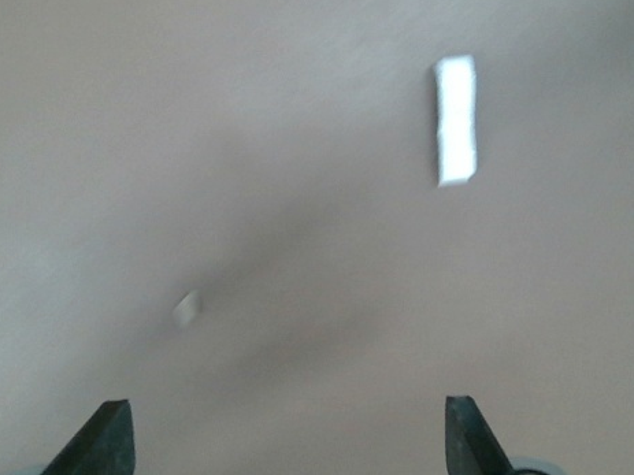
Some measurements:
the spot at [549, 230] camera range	34.3 centimetres
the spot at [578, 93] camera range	32.3 centimetres
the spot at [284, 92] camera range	32.7 centimetres
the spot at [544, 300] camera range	35.4 centimetres
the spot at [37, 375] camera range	37.2 centimetres
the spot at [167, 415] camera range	37.7 centimetres
